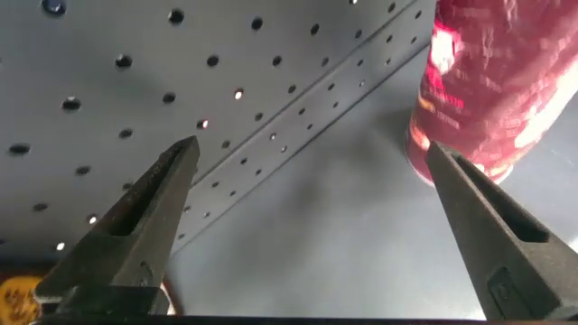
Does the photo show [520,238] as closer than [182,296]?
Yes

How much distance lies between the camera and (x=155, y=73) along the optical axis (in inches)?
4.51

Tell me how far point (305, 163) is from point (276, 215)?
4.3 cm

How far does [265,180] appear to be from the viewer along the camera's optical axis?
0.222 m

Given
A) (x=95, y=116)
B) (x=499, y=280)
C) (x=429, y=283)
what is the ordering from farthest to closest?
(x=429, y=283)
(x=95, y=116)
(x=499, y=280)

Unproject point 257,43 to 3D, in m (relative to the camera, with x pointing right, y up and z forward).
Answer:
(-0.014, 0.055, 0.133)

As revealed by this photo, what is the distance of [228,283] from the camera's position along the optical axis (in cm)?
20.1

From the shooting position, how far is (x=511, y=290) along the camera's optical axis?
0.078m

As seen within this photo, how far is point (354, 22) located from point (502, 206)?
0.119 meters

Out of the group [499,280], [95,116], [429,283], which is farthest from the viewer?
[429,283]

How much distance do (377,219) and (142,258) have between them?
0.151m

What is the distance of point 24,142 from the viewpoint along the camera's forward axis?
105 millimetres

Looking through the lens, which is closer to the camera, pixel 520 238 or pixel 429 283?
pixel 520 238

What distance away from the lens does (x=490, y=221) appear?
87 mm

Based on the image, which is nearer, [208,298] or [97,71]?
[97,71]

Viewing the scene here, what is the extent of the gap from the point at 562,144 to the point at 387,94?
112 mm

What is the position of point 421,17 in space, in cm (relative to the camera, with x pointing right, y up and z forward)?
(8.9, 10.0, 19.7)

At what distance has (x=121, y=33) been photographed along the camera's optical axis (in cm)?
9.8

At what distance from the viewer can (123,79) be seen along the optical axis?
0.109 m

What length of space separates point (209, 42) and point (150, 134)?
5.0 cm

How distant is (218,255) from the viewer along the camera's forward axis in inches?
8.29

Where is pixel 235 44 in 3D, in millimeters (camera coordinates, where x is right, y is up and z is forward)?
(-23, 52, 126)
